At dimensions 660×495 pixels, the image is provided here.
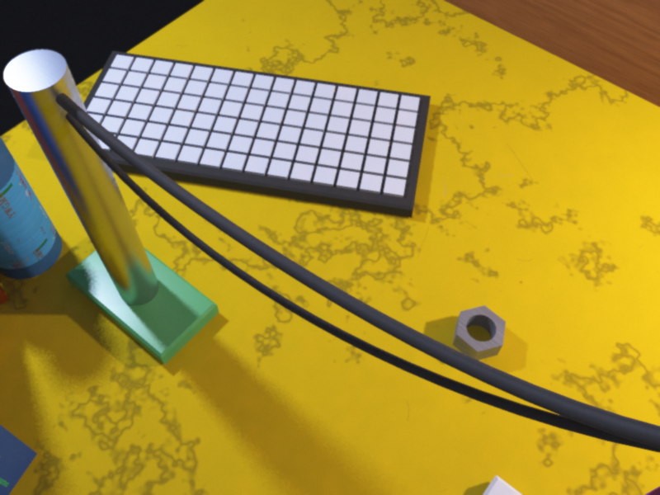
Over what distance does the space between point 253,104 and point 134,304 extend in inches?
8.38

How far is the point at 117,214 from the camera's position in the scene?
1.270ft

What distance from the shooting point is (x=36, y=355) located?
463 millimetres

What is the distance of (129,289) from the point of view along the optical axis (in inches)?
17.65

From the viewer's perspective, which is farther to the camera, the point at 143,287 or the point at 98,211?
the point at 143,287

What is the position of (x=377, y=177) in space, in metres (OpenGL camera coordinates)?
(0.038, 0.056, -0.531)

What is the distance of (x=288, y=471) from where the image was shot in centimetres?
42.1

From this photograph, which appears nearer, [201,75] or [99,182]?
[99,182]

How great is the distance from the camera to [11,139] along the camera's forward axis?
57.4 cm

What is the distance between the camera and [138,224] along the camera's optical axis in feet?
1.72

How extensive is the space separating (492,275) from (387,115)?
0.17 m

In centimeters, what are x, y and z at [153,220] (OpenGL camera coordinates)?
(-14.1, 2.2, -52.7)

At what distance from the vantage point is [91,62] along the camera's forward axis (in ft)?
6.37

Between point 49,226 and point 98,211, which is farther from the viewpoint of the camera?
point 49,226

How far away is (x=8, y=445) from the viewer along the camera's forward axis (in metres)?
0.39

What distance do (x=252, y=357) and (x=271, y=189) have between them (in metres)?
0.14

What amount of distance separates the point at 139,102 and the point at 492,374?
45.9cm
